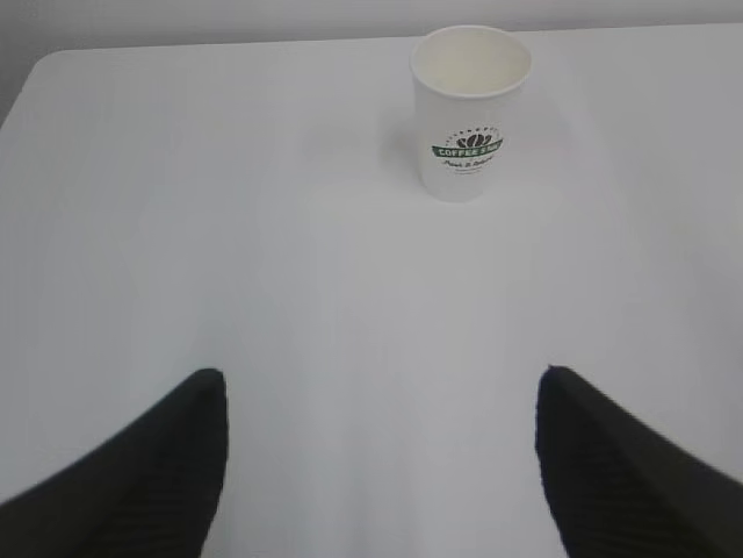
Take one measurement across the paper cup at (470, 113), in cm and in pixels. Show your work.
True span ≈ 12.4 cm
Opposite edges: (470, 26), (470, 199)
Span in pixels = 199 - 26 = 173 px
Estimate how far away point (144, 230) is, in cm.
43.6
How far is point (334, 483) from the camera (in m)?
0.316
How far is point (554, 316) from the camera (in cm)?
38.0
